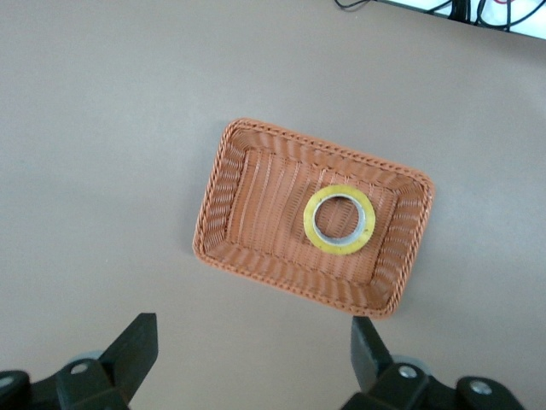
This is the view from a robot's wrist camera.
Input: Give me the range from the camera to the point at <450, 341>. Measure in inches. Number only.
Output: 22.8
Input: Estimate the true distance between the point at <523, 334> and the point at <307, 111>. Measure in inches. Number only.
Output: 21.2
Input: What depth does the camera see the point at <307, 111> at in inches? Number only.
Output: 22.6
